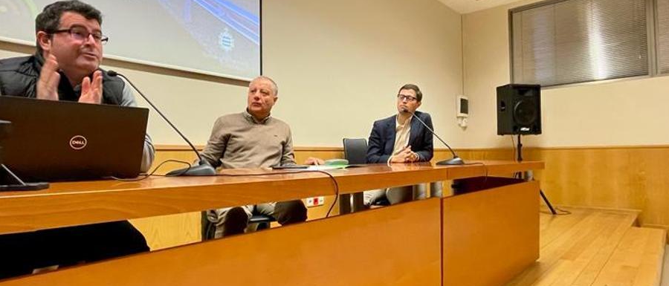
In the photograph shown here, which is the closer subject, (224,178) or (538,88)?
(224,178)

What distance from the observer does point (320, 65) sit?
10.4 ft

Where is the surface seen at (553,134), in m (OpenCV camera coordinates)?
(2.32, -0.09, 4.18)

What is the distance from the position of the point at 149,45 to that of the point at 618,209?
163 inches

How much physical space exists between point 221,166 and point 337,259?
4.43 ft

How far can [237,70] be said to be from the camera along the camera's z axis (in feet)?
8.60

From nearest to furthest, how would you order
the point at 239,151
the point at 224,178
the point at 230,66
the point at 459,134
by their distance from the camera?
1. the point at 224,178
2. the point at 239,151
3. the point at 230,66
4. the point at 459,134

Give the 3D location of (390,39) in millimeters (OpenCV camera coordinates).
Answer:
(544, -991, 3874)

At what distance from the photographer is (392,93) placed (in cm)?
387

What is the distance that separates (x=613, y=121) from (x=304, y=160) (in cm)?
308

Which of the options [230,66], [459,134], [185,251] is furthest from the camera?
[459,134]

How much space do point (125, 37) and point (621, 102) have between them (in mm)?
4177

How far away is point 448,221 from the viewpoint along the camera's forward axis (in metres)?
1.41

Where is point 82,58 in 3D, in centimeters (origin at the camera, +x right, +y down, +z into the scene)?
(-73, -25, 123)

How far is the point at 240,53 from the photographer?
263cm

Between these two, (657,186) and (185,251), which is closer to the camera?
(185,251)

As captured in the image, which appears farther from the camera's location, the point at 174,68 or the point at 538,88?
the point at 538,88

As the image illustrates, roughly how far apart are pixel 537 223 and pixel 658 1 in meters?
2.91

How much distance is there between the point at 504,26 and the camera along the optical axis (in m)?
4.58

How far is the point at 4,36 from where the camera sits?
182 cm

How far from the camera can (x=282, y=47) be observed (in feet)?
9.54

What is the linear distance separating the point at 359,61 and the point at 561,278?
7.42ft

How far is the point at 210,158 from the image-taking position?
2.19 metres
